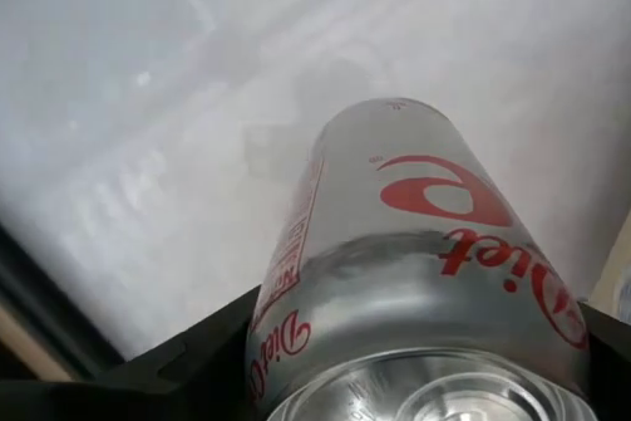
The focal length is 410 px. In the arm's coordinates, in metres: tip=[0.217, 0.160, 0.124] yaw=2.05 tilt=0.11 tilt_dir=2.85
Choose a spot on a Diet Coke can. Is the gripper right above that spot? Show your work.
Diet Coke can: at (417, 346)
Spot straight below the gripper: (389, 301)
Error right in the picture ≈ -0.004 m
Error up in the picture ≈ 0.016 m, after correcting for the viewing angle (in raw pixels, the point is below the landing spot)
Picture right, in the arm's axes = (cos(yaw), sin(yaw)) = (cos(2.05), sin(2.05)) = (-0.461, 0.887)
Picture up, in the arm's axes = (-sin(yaw), cos(yaw)) = (-0.887, -0.461)
Move = error right × picture right + error up × picture up = -0.004 × (-0.461, 0.887) + 0.016 × (-0.887, -0.461) = (-0.012, -0.011) m
Goal = tip + move = (0.217, 0.160) + (-0.012, -0.011) = (0.205, 0.149) m
Distance to move = √((-0.012)² + (-0.011)²) = 0.016 m
Lined up (within 0.02 m)? 0.016 < 0.02, so yes
